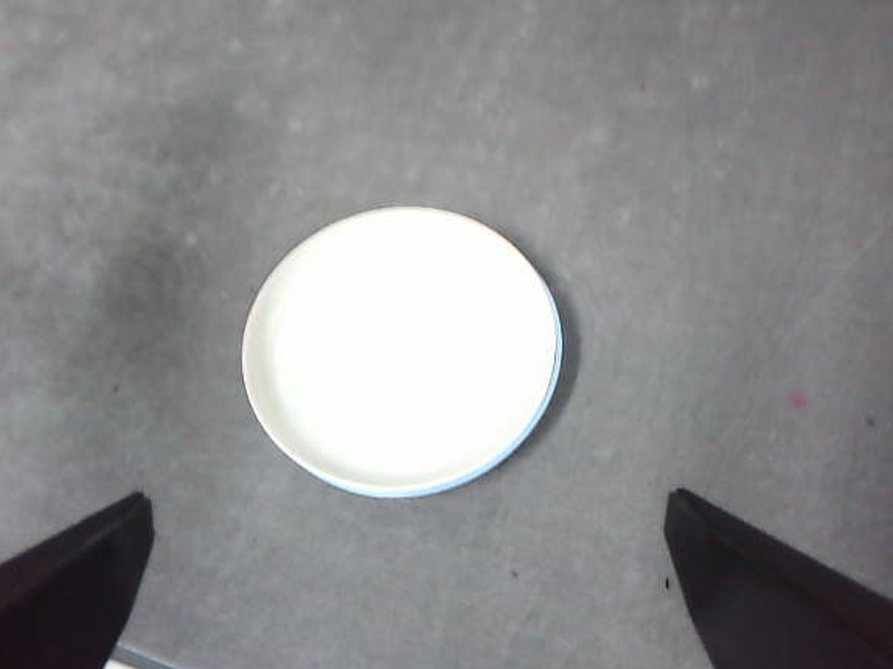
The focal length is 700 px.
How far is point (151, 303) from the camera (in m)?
0.543
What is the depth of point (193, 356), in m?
0.514
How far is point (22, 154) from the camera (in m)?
0.655
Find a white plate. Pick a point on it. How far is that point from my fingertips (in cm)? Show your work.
Where the fingertips would meet: pixel (414, 513), depth ≈ 12.3 cm
White plate: pixel (401, 351), depth ≈ 47.7 cm
Ahead = object depth - fingertip depth = 47.7 - 12.3 = 35.4 cm
Right of the fingertips ≈ -0.6 cm
Down from the fingertips ≈ -2.5 cm
Distance = √(ahead² + right² + down²) = √(35.4² + (-0.6)² + (-2.5)²) = 35.5 cm
